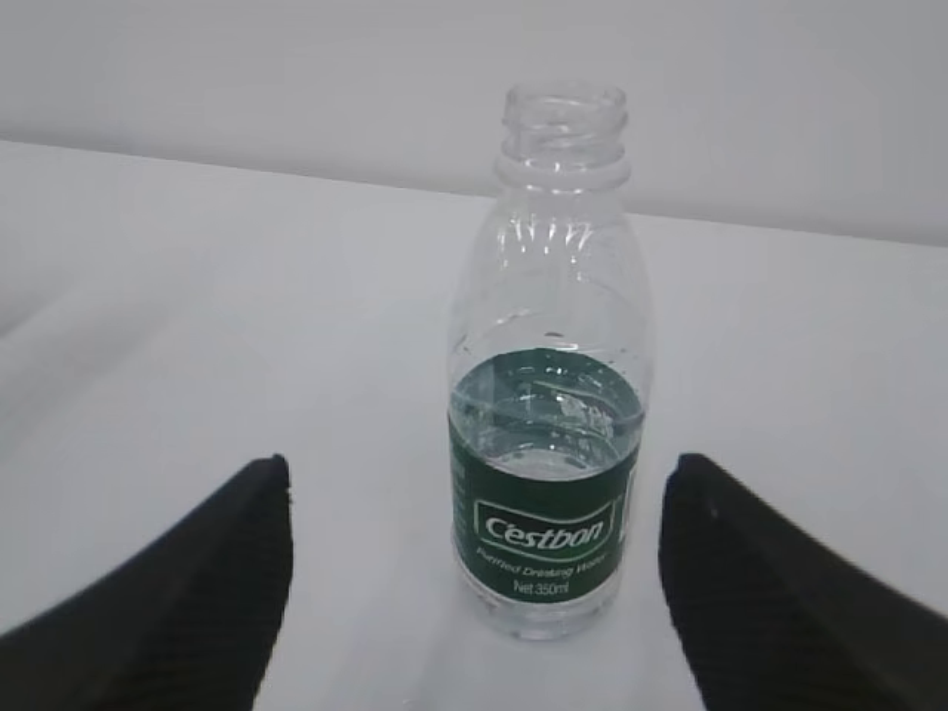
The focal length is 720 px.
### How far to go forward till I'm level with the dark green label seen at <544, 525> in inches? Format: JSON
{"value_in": 2.6}

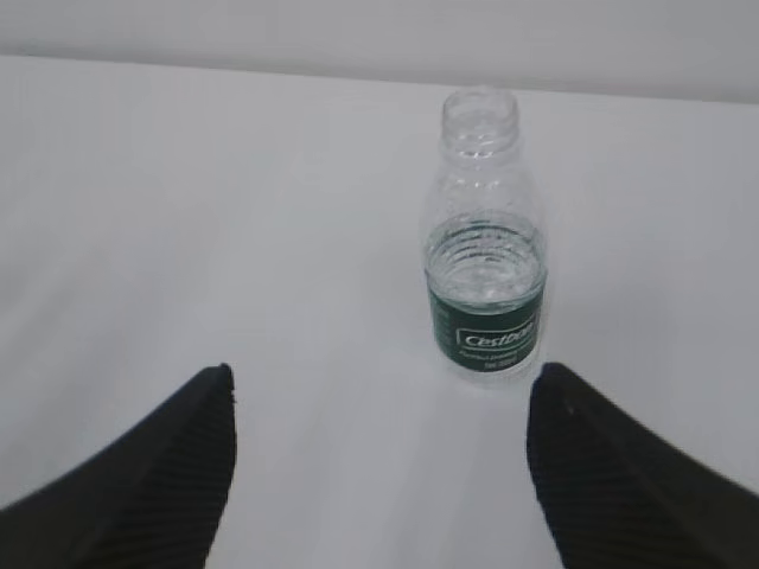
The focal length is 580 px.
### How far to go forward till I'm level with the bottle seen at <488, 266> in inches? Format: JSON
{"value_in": 5.4}

